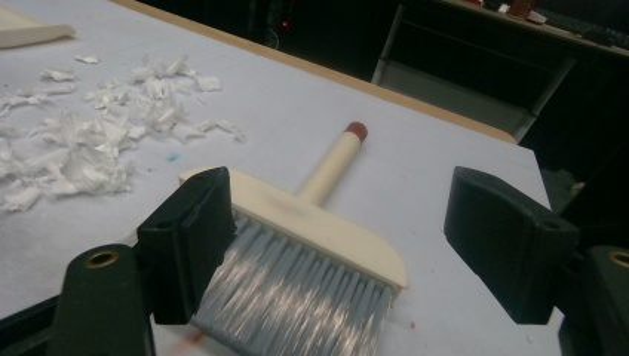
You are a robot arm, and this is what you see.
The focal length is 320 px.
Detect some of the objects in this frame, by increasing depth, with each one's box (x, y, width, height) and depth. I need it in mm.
white paper scrap: [3, 185, 39, 26], 201 mm
white paper scrap: [46, 165, 33, 31], 215 mm
white paper scrap: [16, 148, 54, 29], 222 mm
white paper scrap: [0, 93, 47, 24], 272 mm
white paper scrap: [128, 126, 19, 13], 272 mm
white paper scrap: [171, 123, 34, 19], 290 mm
white paper scrap: [33, 83, 44, 12], 308 mm
white paper scrap: [217, 120, 29, 22], 313 mm
white paper scrap: [40, 70, 36, 12], 315 mm
white paper scrap: [142, 77, 29, 22], 337 mm
white paper scrap: [76, 55, 23, 9], 358 mm
white paper scrap: [131, 55, 31, 30], 366 mm
white paper scrap: [196, 76, 25, 16], 368 mm
white paper scrap: [162, 55, 28, 22], 375 mm

